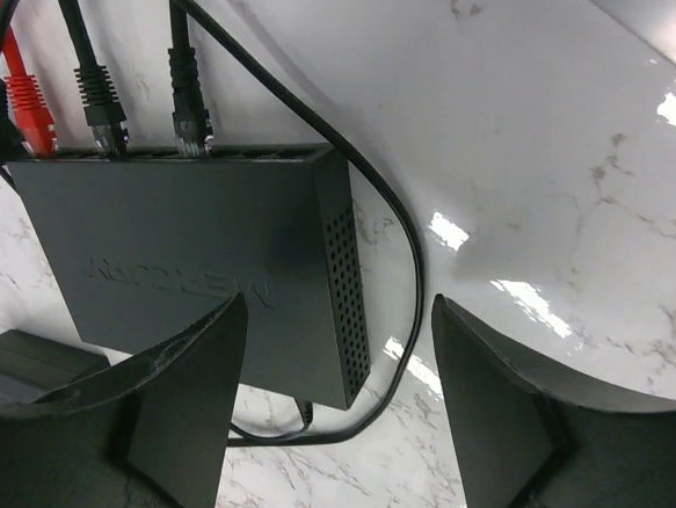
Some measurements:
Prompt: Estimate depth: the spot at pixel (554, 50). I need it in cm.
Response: 11.6

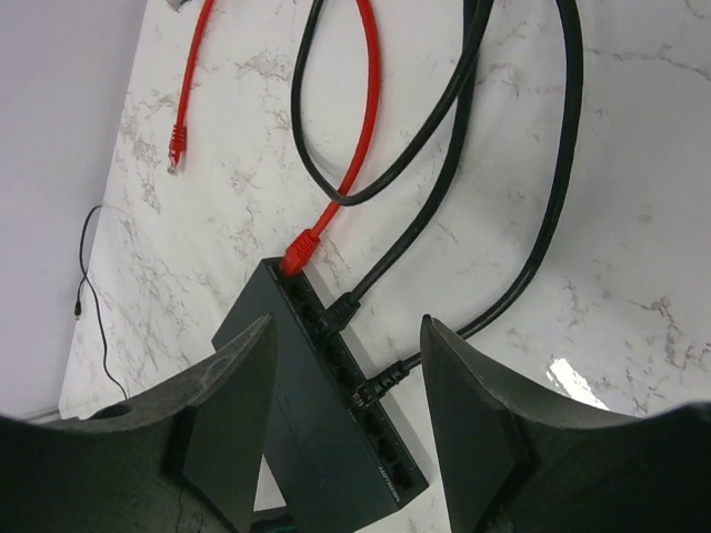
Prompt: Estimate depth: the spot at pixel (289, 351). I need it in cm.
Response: 25.6

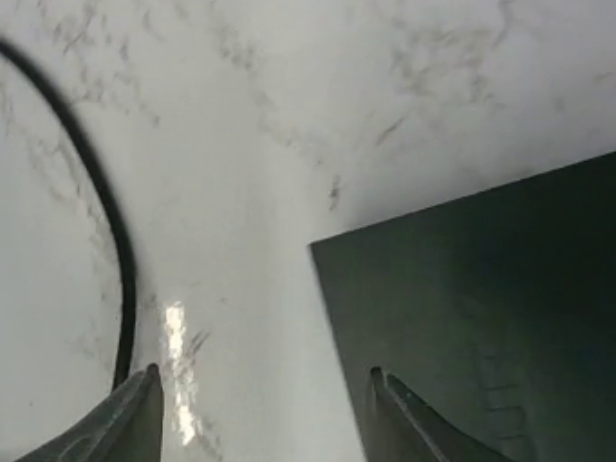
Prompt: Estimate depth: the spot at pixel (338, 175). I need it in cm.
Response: 25.4

